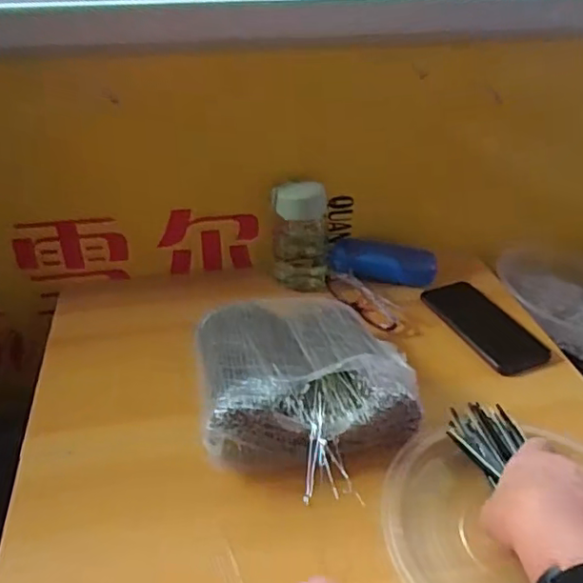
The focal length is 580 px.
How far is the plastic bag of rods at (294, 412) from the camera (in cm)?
57.0
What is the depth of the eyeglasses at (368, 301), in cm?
74.4
